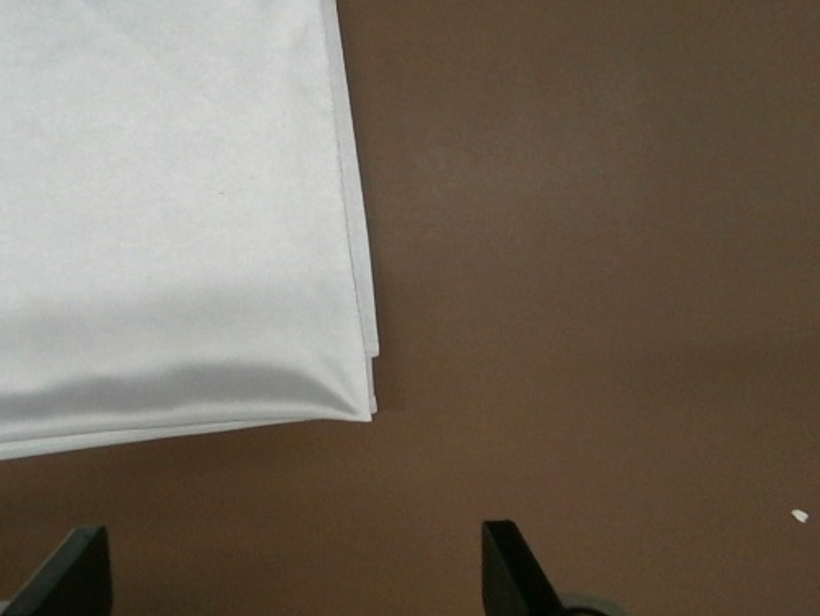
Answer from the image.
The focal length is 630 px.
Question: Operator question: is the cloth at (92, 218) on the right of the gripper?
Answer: no

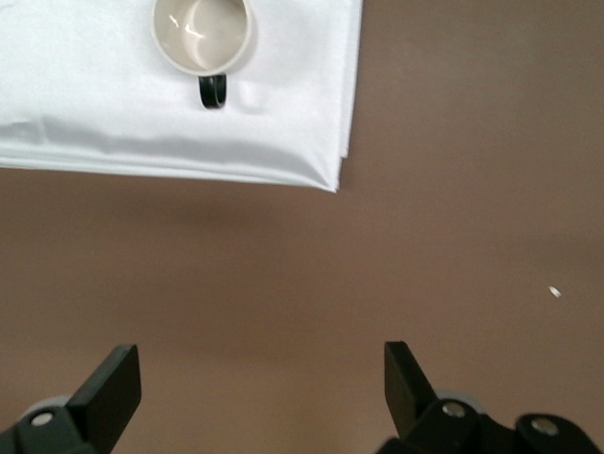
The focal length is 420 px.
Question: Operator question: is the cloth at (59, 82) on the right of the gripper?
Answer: no

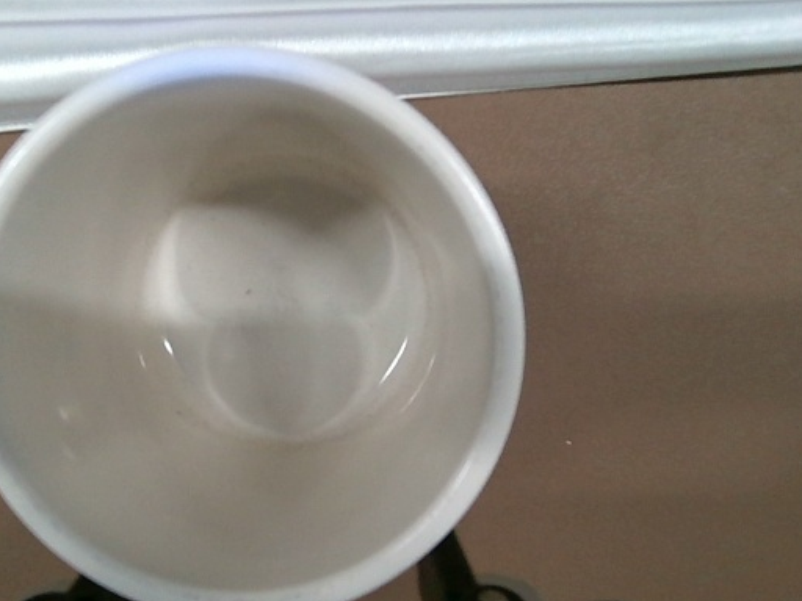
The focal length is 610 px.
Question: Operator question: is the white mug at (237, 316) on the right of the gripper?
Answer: no

